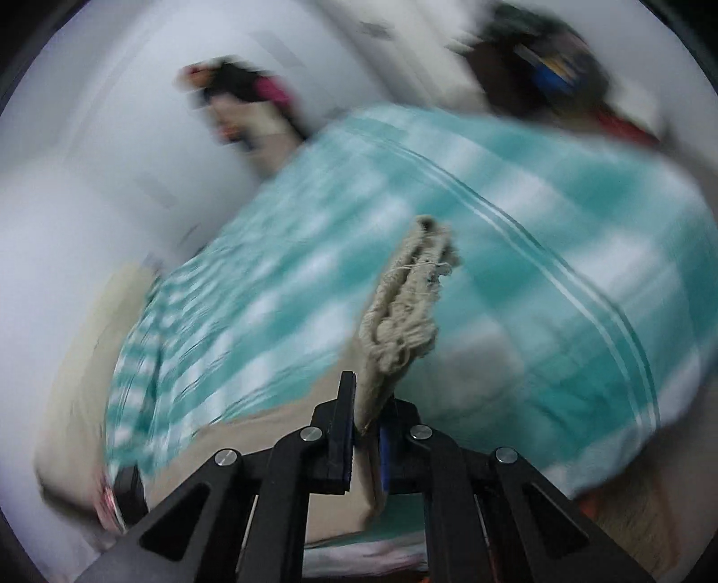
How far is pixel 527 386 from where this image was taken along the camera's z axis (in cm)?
19.1

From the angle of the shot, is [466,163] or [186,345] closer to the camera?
[466,163]

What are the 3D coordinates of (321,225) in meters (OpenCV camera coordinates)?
(-0.099, -0.195, 0.626)

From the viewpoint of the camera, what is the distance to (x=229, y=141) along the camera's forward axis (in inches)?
54.52

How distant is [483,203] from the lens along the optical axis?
34.2 centimetres

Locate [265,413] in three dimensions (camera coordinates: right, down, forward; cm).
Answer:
(-14.5, 15.7, 37.1)

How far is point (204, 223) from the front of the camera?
82.48 inches

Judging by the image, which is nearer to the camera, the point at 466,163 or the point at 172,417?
the point at 466,163

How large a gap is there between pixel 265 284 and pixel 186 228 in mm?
2081

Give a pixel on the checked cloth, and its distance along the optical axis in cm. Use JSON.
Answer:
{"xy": [539, 269], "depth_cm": 24.0}

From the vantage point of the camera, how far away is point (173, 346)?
961 millimetres

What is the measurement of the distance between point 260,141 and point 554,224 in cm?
165.8

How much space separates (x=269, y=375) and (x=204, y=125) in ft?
7.196

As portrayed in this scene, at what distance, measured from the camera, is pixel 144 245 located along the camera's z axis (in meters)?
1.837

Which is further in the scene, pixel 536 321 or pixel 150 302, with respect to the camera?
pixel 150 302

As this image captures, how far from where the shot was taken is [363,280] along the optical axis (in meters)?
0.425

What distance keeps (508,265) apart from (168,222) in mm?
2668

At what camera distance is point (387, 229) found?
0.454m

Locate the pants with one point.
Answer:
(409, 305)
